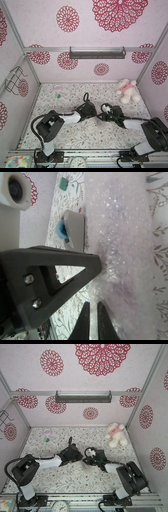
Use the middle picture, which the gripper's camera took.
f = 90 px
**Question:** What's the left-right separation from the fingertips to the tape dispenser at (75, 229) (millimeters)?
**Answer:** left by 48

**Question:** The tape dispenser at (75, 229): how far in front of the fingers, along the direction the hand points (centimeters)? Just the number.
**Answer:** 17.0

